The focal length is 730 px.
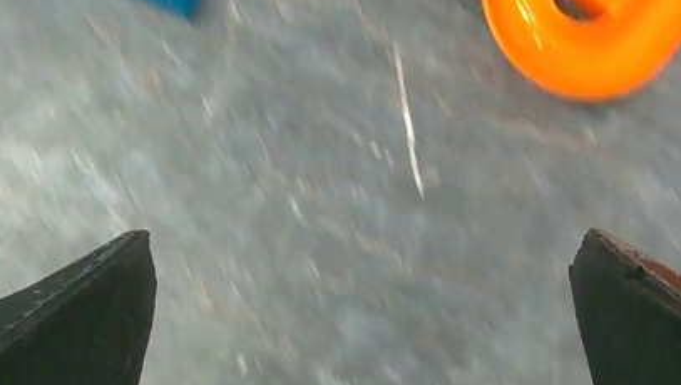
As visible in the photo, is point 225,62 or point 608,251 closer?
point 608,251

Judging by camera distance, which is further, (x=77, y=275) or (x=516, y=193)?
(x=516, y=193)

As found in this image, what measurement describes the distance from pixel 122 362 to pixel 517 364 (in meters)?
0.240

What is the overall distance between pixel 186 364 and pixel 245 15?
6.19 inches

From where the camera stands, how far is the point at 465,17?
1.111ft

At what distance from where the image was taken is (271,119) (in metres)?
0.329

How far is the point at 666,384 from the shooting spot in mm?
102

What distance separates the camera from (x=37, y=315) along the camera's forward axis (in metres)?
0.100

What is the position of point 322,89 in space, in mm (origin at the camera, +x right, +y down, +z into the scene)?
(-8, -47, 331)

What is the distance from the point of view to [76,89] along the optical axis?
32.2 cm

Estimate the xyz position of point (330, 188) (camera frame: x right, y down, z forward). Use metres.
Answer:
(-0.004, -0.002, 0.329)

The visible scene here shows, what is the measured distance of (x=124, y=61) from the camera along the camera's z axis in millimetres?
325

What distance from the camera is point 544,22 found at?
0.314m

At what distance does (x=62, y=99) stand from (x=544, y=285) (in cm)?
23.3

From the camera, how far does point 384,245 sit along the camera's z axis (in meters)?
0.330

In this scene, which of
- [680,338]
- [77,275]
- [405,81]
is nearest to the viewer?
[680,338]

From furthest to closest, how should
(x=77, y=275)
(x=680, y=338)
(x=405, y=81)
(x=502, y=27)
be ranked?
1. (x=405, y=81)
2. (x=502, y=27)
3. (x=77, y=275)
4. (x=680, y=338)

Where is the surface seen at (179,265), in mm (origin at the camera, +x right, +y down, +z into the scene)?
(-70, 32, 322)

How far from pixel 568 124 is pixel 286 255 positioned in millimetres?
146

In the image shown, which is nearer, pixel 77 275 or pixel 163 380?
pixel 77 275

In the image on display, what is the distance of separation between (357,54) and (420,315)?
12.3 cm

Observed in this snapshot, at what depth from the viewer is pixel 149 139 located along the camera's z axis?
0.324 metres

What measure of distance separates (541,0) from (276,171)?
140 millimetres
